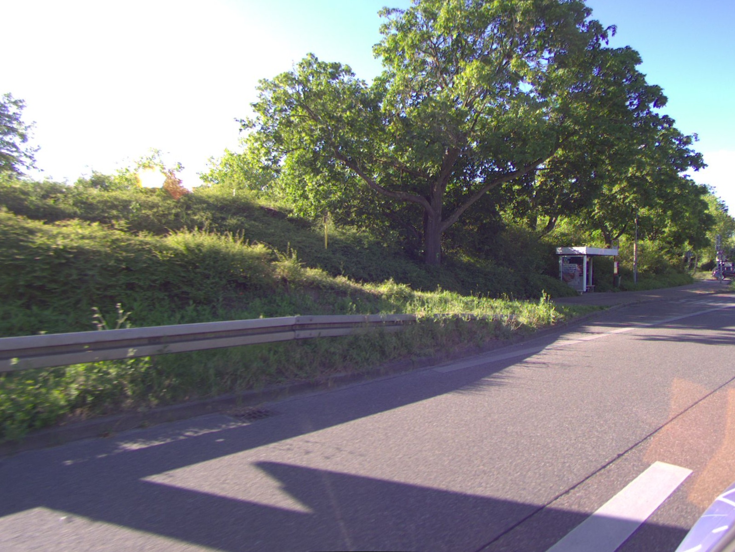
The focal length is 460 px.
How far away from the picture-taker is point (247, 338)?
5.80 metres

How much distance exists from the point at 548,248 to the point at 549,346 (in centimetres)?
1729

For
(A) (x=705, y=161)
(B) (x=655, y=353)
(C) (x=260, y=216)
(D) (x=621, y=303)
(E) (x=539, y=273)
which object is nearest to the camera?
(B) (x=655, y=353)

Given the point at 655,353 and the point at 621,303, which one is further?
the point at 621,303

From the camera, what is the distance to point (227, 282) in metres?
8.13

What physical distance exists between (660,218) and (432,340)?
108ft

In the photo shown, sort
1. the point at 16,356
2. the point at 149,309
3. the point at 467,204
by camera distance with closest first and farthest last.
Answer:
the point at 16,356
the point at 149,309
the point at 467,204

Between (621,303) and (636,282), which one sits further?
(636,282)

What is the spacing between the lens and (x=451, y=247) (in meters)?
22.2

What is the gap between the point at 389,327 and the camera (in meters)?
7.56

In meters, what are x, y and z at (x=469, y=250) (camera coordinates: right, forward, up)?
(4.51, 20.13, 1.06)

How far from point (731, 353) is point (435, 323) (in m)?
5.34

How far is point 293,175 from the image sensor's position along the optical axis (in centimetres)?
1786

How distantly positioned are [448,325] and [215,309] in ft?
13.8

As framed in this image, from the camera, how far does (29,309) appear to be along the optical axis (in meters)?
6.02

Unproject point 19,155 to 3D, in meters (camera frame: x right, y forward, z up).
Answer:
(-22.32, 29.03, 7.44)

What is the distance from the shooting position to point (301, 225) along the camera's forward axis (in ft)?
52.6

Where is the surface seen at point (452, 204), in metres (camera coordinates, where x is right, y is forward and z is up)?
(3.53, 18.97, 2.89)

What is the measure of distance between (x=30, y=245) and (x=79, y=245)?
578 mm

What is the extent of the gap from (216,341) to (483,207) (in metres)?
15.2

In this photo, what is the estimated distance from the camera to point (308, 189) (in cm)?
1575

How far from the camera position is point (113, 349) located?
478cm

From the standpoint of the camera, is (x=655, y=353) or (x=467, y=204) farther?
(x=467, y=204)
